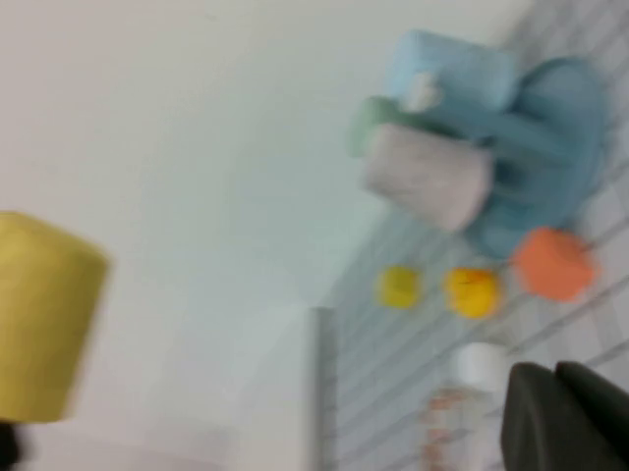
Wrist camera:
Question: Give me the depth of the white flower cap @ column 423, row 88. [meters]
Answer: Approx. 0.400 meters.

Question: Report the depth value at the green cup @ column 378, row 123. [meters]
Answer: Approx. 0.458 meters.

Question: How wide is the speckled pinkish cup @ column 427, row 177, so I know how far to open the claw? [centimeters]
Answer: Approx. 5.9 centimeters.

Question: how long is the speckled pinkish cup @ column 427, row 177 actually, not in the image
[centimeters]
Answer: Approx. 9.4 centimeters.

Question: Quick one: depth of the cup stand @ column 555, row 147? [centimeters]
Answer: Approx. 40.8 centimeters.

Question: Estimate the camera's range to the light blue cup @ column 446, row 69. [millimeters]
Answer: Approx. 410 millimeters.

